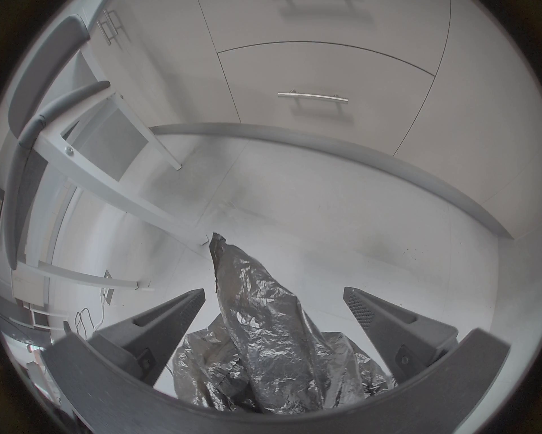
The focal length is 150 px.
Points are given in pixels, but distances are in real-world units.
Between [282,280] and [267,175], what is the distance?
31.1 centimetres

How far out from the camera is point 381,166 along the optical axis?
39.4 cm

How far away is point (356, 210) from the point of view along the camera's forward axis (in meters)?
0.372

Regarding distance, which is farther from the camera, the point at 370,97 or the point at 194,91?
the point at 194,91

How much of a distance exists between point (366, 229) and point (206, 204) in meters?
0.480

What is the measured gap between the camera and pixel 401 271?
28.9 centimetres

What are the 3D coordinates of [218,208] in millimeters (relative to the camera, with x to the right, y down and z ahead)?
(-163, -26, 439)

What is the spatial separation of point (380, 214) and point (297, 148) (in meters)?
0.344

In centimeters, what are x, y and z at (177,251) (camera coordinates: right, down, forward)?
(-29.0, 10.5, 40.3)

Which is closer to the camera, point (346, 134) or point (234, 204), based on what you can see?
point (346, 134)

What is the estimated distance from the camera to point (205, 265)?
1.228 feet

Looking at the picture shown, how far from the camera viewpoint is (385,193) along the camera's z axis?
37.6 cm

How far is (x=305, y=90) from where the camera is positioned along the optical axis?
258 millimetres

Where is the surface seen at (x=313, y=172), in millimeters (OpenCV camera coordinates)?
(132, -138, 438)

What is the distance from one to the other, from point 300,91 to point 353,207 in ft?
1.059

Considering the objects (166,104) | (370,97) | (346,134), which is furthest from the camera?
(166,104)

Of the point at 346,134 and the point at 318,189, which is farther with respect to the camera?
the point at 318,189

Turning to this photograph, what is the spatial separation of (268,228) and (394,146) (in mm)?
387

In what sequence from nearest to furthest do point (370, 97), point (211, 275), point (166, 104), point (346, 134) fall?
point (370, 97) → point (346, 134) → point (211, 275) → point (166, 104)

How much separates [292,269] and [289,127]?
1.237 ft

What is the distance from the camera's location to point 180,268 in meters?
0.379

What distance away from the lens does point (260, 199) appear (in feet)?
1.404

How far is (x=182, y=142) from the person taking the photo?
24.78 inches
